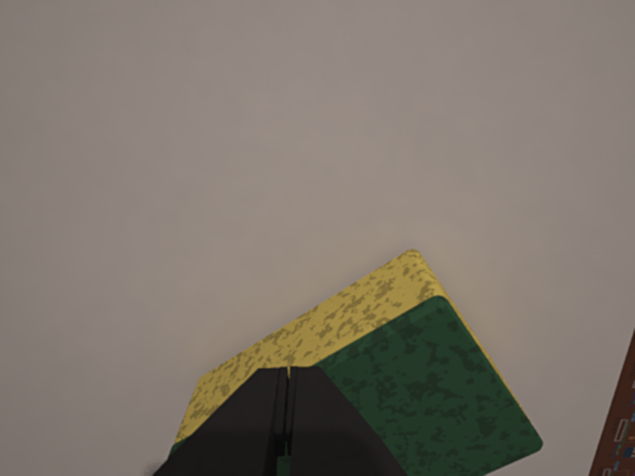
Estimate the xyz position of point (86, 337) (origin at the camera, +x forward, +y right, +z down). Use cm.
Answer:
(16.4, -9.7, 4.2)

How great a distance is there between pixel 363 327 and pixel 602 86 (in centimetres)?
11.0

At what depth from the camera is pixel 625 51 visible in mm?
123

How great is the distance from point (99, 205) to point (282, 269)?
70mm

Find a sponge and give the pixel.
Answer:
(394, 374)

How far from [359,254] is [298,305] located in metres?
0.033

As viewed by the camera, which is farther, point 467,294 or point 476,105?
point 467,294

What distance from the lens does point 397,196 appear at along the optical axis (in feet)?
0.462

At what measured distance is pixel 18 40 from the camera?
122 millimetres

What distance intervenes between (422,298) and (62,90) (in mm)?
133

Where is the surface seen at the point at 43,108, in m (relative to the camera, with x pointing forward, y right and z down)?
(0.130, -0.091, -0.043)

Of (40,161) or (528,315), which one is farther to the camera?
(528,315)

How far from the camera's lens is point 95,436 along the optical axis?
18.6 centimetres

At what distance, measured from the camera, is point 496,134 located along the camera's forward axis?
0.435 feet

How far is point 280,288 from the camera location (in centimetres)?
15.5

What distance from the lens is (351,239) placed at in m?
0.147

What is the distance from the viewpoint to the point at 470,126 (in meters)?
0.132

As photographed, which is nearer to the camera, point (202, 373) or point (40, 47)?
point (40, 47)
